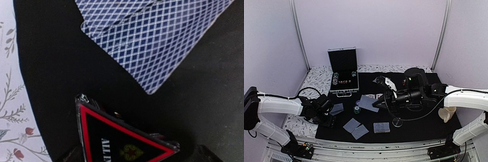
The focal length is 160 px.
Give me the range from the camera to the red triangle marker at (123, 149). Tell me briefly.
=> Close to 8.3 centimeters.
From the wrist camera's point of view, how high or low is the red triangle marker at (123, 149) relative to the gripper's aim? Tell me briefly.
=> 1.3 centimeters up relative to the gripper axis.
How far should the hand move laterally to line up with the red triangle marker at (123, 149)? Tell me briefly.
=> About 0.9 centimeters left.
